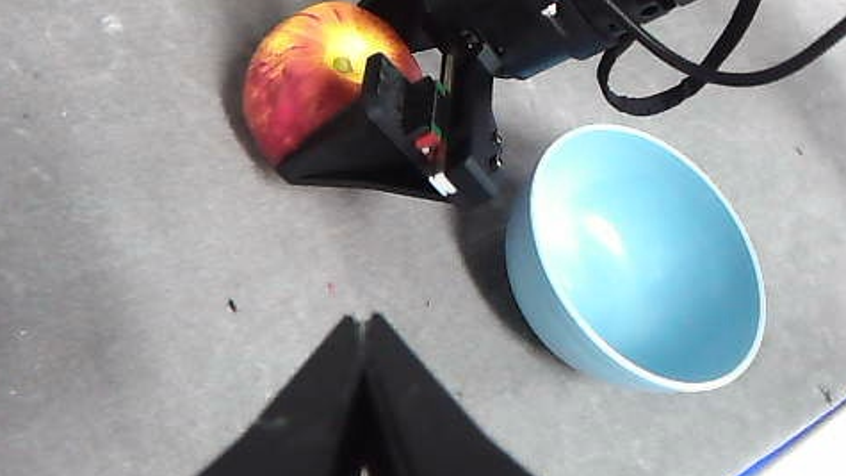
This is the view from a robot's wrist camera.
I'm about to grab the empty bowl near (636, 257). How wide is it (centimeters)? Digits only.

11.6

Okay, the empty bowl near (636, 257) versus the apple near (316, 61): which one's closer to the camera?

apple

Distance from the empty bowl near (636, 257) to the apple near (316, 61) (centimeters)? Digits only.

19.9

